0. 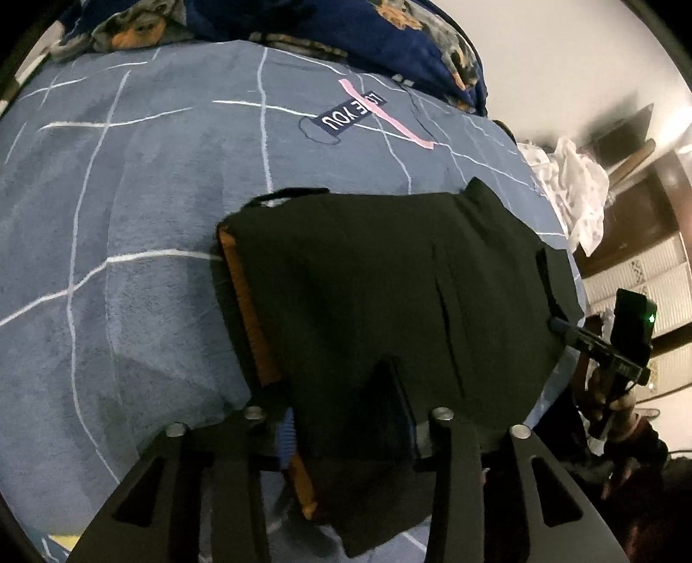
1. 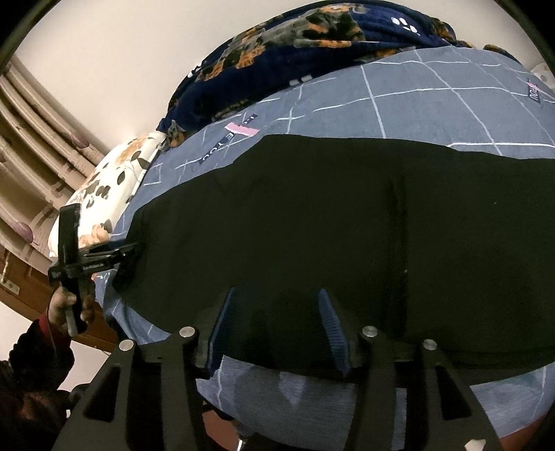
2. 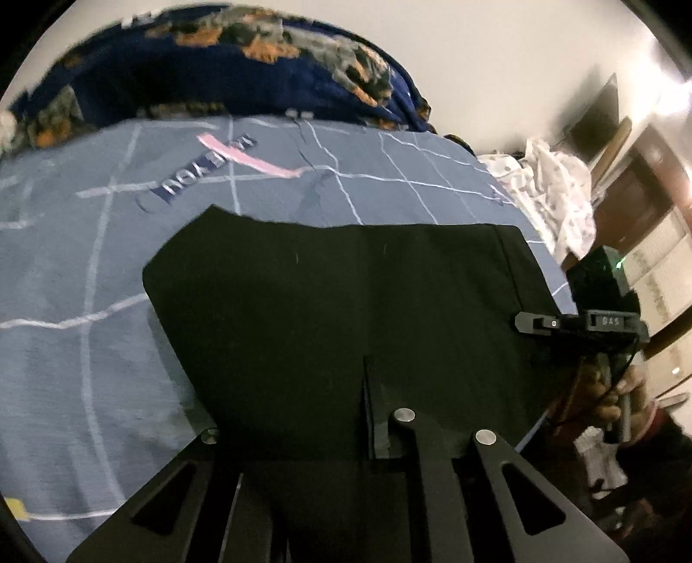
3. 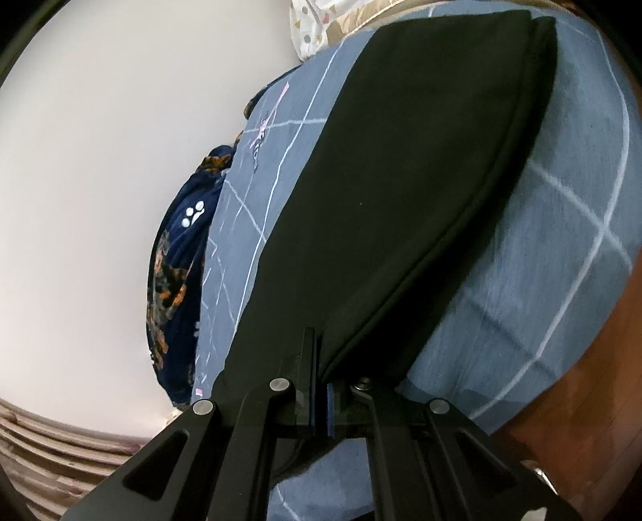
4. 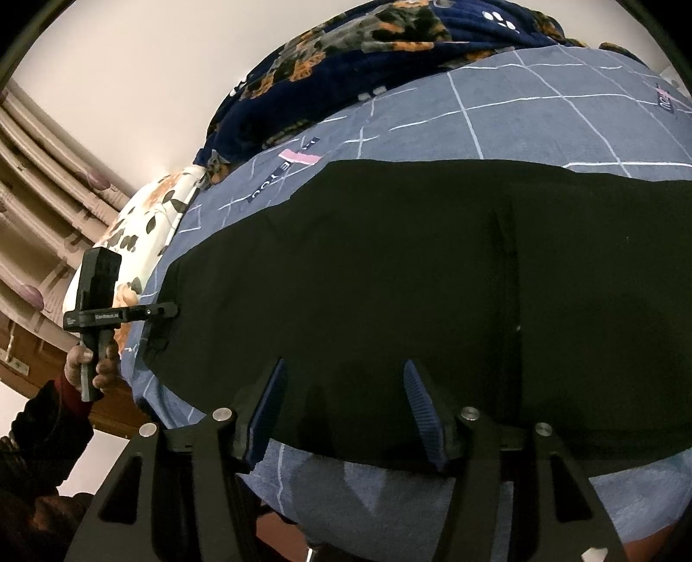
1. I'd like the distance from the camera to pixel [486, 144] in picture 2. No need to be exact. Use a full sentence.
The range from the camera to pixel [486, 144] in picture 2 is 87 cm.
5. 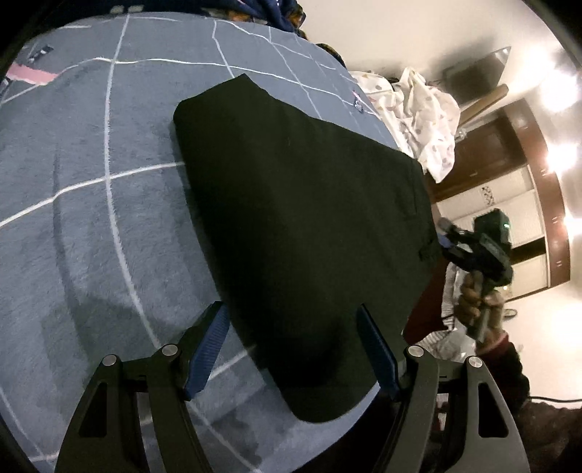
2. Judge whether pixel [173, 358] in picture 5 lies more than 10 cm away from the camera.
no
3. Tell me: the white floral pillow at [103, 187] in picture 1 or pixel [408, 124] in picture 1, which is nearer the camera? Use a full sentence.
Of the white floral pillow at [103, 187] in picture 1 and pixel [408, 124] in picture 1, nearest the camera position is pixel [408, 124] in picture 1.
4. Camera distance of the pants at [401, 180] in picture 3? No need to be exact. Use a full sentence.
Judging by eye, the pants at [401, 180] in picture 3 is 10 cm from the camera.
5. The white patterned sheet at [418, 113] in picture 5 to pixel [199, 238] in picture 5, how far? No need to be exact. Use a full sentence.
As the crow flies, the white patterned sheet at [418, 113] in picture 5 to pixel [199, 238] in picture 5 is 107 cm.
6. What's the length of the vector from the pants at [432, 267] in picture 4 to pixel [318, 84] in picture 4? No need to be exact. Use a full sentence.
The straight-line distance between the pants at [432, 267] in picture 4 and pixel [318, 84] in picture 4 is 39 cm.
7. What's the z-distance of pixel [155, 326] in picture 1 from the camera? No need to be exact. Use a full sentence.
In camera coordinates, pixel [155, 326] in picture 1 has a depth of 21 cm.
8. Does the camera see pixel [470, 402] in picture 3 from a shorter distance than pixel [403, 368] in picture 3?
yes
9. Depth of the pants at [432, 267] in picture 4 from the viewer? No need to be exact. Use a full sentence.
In camera coordinates, the pants at [432, 267] in picture 4 has a depth of 14 cm.
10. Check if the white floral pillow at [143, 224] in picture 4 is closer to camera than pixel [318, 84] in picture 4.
no
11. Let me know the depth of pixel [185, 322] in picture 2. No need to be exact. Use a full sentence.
Pixel [185, 322] in picture 2 lies at roughly 11 cm from the camera.
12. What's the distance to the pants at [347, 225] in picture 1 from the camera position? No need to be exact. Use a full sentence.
In camera coordinates, the pants at [347, 225] in picture 1 has a depth of 15 cm.
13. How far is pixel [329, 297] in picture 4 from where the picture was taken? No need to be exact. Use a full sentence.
From where the picture was taken, pixel [329, 297] in picture 4 is about 17 cm away.
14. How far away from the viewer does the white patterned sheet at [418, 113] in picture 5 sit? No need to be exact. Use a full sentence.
The white patterned sheet at [418, 113] in picture 5 sits 76 cm from the camera.
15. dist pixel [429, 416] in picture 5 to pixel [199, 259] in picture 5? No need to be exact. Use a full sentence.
The distance of pixel [429, 416] in picture 5 from pixel [199, 259] in picture 5 is about 13 cm.
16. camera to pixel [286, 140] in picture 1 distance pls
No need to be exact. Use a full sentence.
Pixel [286, 140] in picture 1 has a depth from the camera of 23 cm.
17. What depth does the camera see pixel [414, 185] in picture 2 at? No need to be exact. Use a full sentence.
Pixel [414, 185] in picture 2 appears at a camera distance of 37 cm.
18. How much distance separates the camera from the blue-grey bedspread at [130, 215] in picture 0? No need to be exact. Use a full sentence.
The blue-grey bedspread at [130, 215] in picture 0 appears at a camera distance of 9 cm.
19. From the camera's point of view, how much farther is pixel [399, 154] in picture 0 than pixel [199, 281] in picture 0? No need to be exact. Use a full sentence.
Seen from the camera, pixel [399, 154] in picture 0 lies further off than pixel [199, 281] in picture 0 by about 13 cm.
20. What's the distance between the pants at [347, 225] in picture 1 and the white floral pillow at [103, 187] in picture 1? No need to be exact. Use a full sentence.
Taking depth into account, the pants at [347, 225] in picture 1 and the white floral pillow at [103, 187] in picture 1 are 81 cm apart.
